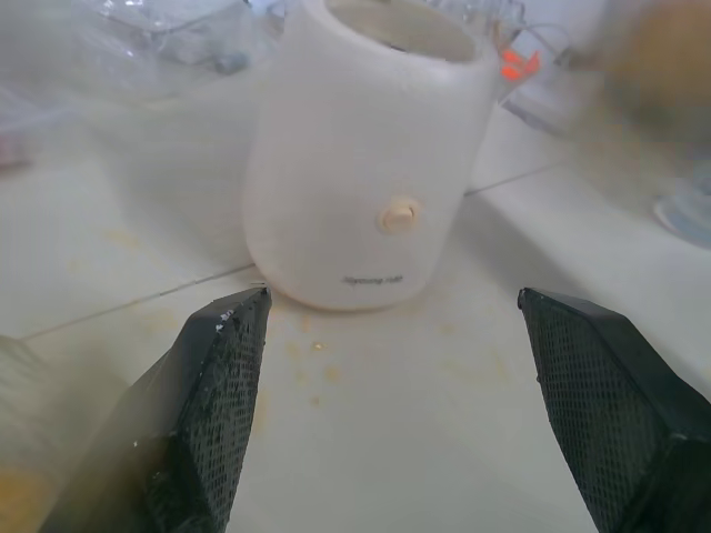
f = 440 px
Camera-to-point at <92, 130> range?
33.4 centimeters
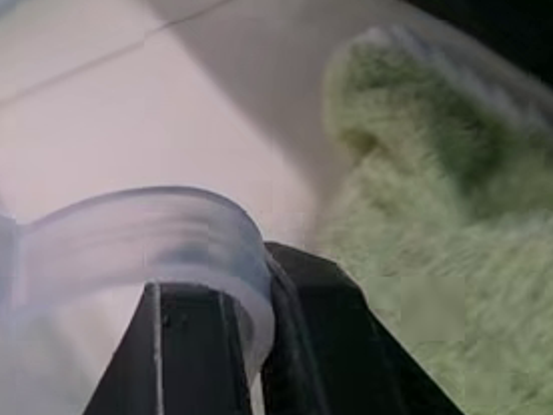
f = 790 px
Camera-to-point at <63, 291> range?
8.6 centimeters
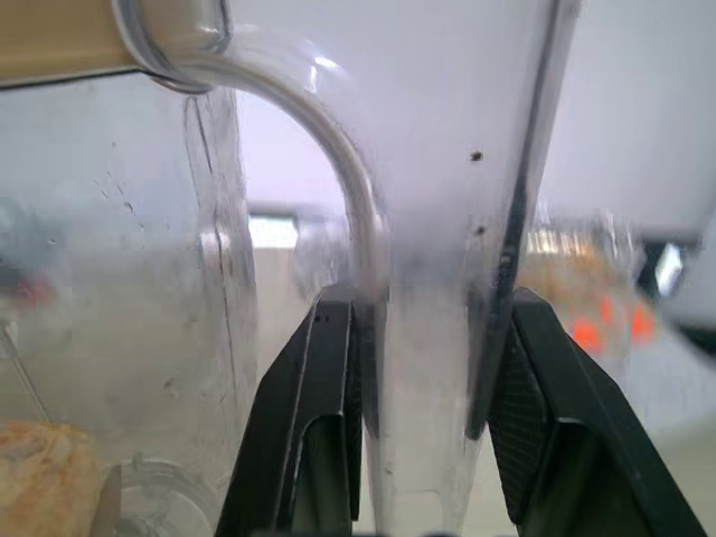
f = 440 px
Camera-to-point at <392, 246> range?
7.2 centimeters
